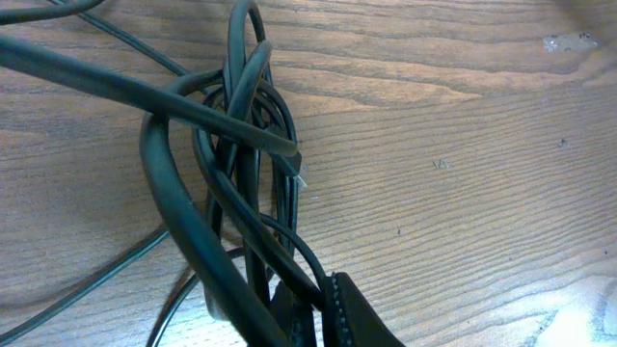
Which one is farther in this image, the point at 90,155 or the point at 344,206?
the point at 344,206

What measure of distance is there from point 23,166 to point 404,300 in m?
0.225

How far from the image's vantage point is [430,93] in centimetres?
23.4

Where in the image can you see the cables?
(241,165)

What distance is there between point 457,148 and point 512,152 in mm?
61

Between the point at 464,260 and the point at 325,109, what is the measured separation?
0.498 feet

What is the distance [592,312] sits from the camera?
0.915ft

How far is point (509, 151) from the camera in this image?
0.259 m

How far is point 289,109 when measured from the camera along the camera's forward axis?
0.633 ft

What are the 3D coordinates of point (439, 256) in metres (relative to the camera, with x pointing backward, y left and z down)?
(-0.224, -0.091, 0.057)

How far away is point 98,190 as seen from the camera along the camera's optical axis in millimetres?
154

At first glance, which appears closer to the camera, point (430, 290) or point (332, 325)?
point (332, 325)

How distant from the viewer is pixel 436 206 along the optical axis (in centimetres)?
22.6

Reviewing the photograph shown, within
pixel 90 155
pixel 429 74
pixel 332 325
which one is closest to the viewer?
pixel 332 325

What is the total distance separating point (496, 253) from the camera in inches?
9.61

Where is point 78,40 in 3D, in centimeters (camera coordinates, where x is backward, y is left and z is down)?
(-15.6, 11.8, -6.9)

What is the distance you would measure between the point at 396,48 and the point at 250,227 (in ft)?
0.643

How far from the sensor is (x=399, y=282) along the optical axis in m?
0.210
